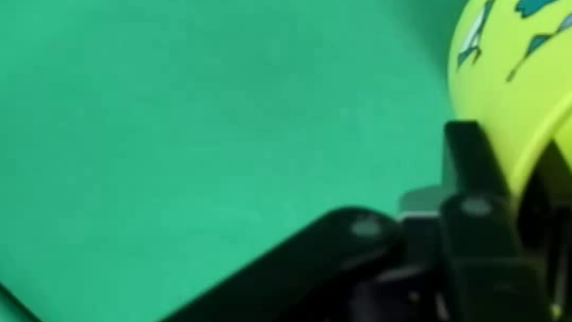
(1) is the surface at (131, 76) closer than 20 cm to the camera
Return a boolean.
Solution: False
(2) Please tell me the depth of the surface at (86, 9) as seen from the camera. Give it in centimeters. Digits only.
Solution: 27.5
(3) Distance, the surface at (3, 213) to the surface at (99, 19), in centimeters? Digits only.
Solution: 8.7
